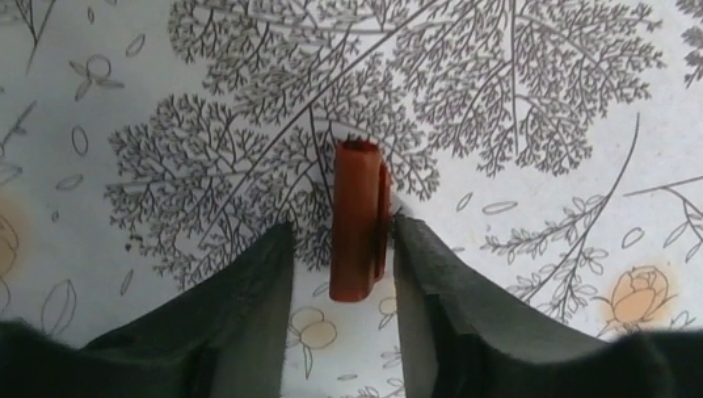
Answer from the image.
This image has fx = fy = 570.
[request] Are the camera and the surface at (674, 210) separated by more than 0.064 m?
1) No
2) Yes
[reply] 2
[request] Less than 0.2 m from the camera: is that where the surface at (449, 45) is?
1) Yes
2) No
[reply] 1
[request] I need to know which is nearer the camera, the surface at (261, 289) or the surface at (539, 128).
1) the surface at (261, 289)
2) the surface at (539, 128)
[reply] 1
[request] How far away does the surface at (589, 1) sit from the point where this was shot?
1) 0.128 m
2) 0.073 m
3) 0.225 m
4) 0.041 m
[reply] 1
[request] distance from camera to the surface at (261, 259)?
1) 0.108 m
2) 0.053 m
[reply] 1
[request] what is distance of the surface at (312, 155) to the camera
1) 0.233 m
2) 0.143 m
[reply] 2
